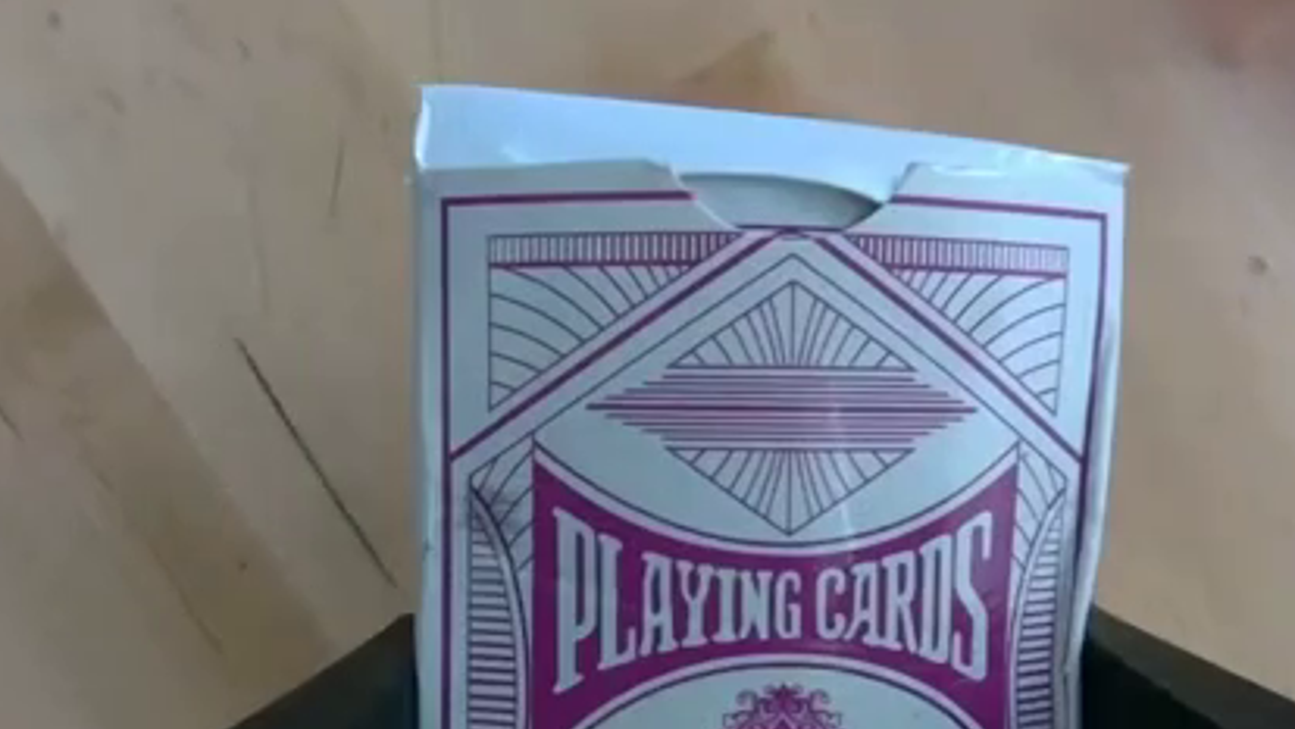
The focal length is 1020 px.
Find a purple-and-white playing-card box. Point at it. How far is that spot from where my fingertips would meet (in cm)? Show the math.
Where the fingertips would meet: at (766, 667), depth ≈ 10.9 cm
Purple-and-white playing-card box: at (764, 564), depth ≈ 8.5 cm
Ahead = object depth - fingertip depth = 8.5 - 10.9 = -2.4 cm
Right of the fingertips ≈ -0.2 cm
Down from the fingertips ≈ -1.3 cm
Distance = sqrt(ahead^2 + right^2 + down^2) = sqrt((-2.4)^2 + (-0.2)^2 + (-1.3)^2) = 2.7 cm
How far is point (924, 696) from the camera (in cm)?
8.7
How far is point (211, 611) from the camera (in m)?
0.13
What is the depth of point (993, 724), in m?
0.09
